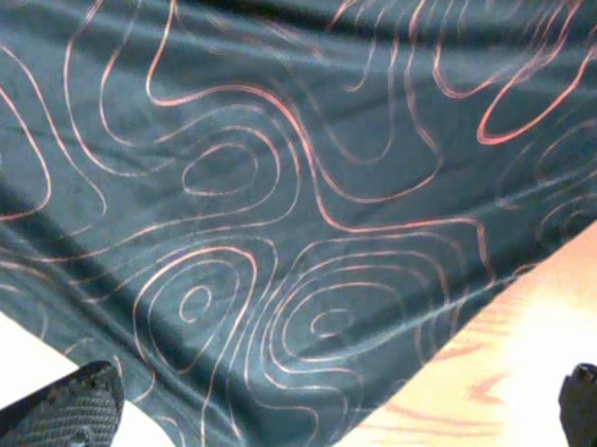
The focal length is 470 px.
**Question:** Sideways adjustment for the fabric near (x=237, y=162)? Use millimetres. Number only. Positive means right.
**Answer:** -64

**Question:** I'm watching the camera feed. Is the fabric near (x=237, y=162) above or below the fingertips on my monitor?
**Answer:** above

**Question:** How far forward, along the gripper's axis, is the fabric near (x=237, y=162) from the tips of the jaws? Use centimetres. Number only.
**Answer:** 19.4

